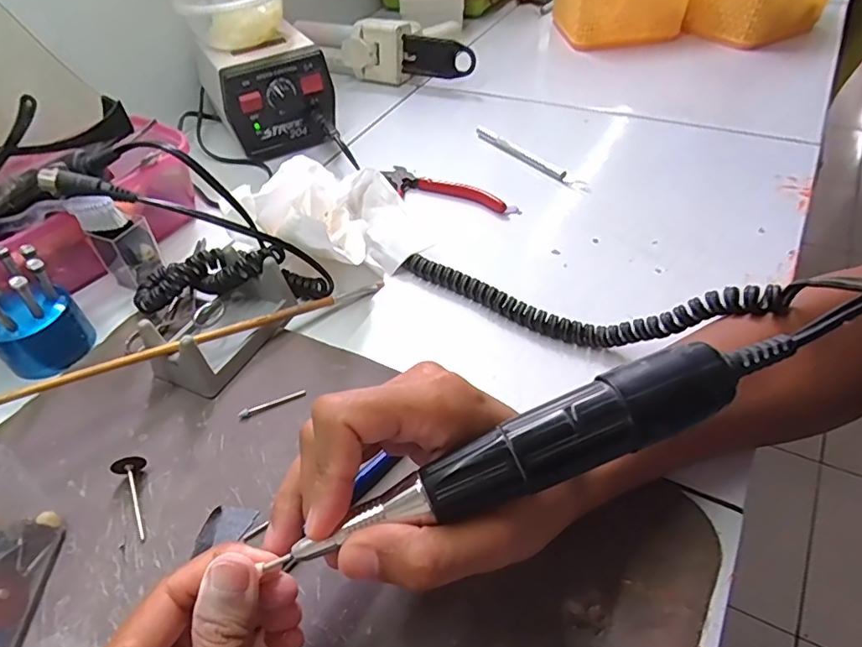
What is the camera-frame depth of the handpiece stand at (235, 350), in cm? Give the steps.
Edge pixels: (152, 371), (296, 302)
Physical span across the view ≈ 10.7 cm
Span in the image = √((296 - 152)² + (371 - 302)²) = 160 px
Focal length ≈ 530 px
Distance from the camera = focal length · physical span / span in the image = 530 · 10.7 / 160 = 35.4 cm
